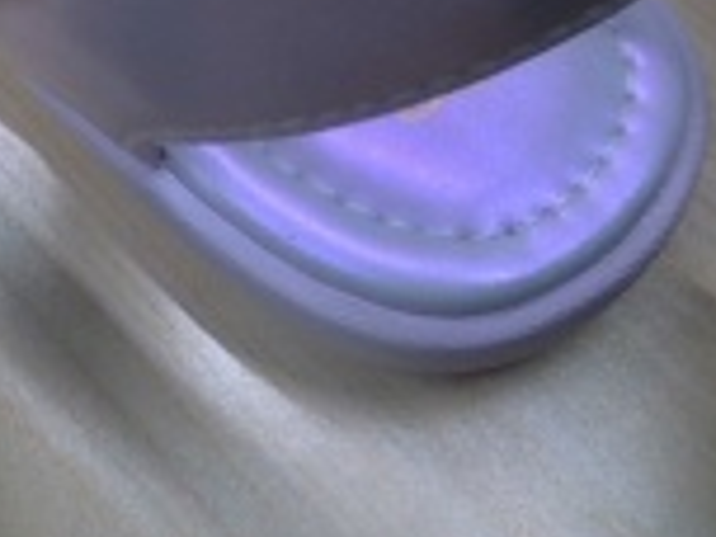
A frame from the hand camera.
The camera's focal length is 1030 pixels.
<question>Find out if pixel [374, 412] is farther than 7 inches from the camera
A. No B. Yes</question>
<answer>A</answer>
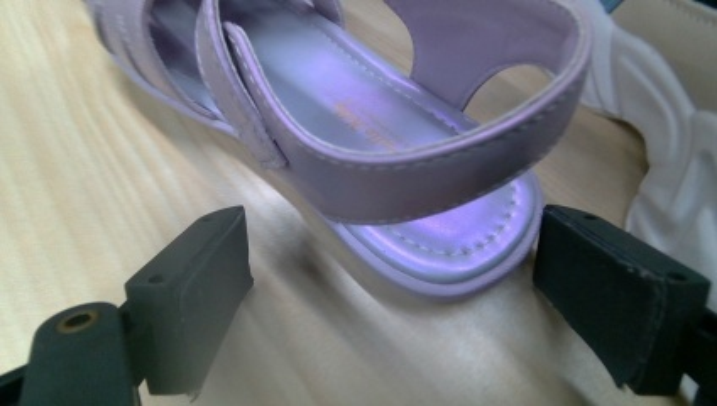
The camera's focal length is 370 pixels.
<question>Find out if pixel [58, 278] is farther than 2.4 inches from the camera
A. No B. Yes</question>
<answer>B</answer>
